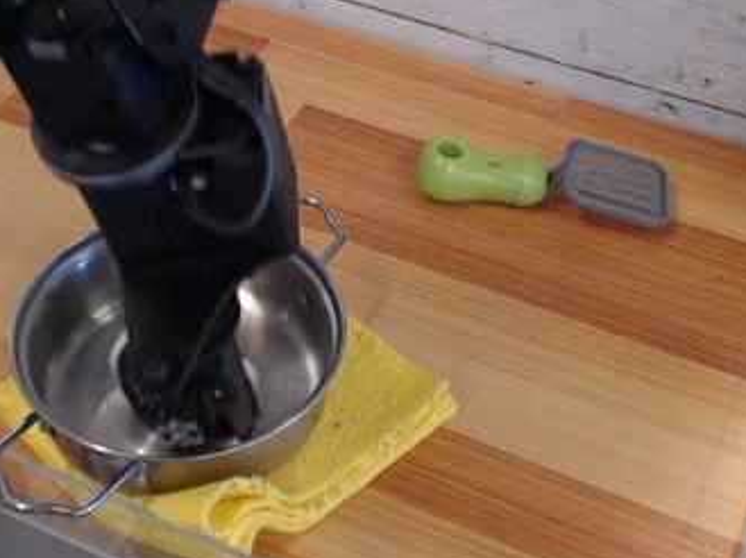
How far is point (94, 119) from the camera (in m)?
0.307
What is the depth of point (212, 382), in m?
0.345
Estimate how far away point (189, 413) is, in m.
0.345
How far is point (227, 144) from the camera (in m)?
0.312
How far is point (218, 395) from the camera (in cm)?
35.0
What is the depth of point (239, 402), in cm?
35.6
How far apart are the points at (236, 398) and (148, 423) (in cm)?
2.6
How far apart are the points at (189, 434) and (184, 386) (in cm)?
1.3
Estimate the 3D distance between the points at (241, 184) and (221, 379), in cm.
5.3
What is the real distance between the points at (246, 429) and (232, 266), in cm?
5.1
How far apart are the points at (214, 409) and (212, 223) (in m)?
0.052
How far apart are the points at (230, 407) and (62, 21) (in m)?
0.114
